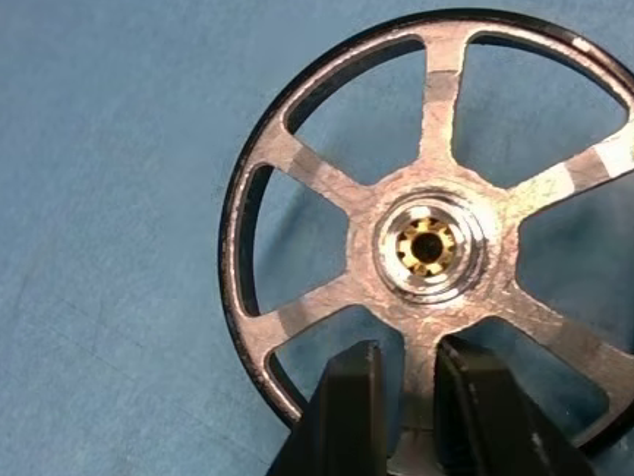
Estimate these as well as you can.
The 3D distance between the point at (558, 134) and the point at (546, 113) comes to 0.6cm.
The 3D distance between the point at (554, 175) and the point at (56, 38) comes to 19.1cm.
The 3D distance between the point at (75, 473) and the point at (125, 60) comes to 13.0cm.
